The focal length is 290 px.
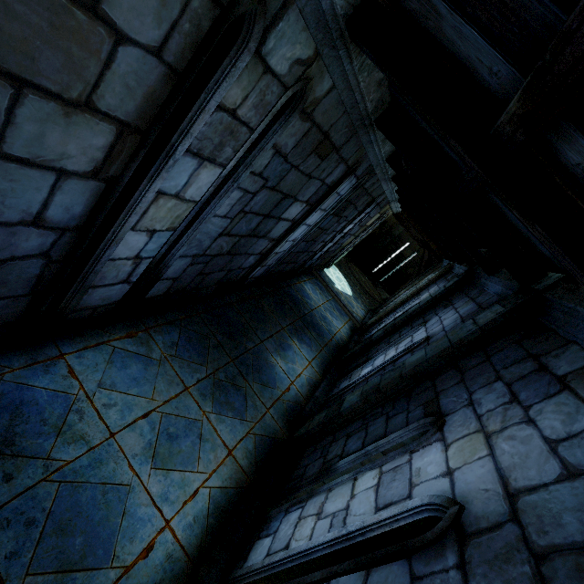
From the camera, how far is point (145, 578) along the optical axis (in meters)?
2.59

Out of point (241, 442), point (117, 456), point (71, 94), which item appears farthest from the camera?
point (241, 442)

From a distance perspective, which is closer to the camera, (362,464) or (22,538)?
(22,538)

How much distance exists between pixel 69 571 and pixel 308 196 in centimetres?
515

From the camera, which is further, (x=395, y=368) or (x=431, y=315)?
(x=431, y=315)

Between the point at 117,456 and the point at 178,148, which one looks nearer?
the point at 178,148

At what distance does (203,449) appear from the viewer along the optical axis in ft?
12.3

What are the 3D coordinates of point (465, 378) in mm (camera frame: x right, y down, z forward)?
(1812, 899, 3043)

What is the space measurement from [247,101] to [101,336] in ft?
10.6

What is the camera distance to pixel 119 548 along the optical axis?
8.48ft

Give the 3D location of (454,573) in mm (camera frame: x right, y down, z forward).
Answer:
(814, 1407, 1459)

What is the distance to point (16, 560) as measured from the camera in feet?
7.05

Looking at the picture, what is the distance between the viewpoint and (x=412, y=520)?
1.96 m

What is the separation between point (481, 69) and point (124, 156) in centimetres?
242

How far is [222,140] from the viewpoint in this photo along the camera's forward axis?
2.59 m

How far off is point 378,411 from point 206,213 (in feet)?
10.9

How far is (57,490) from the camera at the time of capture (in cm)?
254

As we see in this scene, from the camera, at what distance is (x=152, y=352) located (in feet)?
13.4

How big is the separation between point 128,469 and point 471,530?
3065 mm

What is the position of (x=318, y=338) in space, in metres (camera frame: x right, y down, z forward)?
(0.74, 1.33, 8.29)

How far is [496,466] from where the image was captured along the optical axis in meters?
1.84

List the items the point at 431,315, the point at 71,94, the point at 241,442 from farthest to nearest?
the point at 431,315, the point at 241,442, the point at 71,94

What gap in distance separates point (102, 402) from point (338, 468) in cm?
271
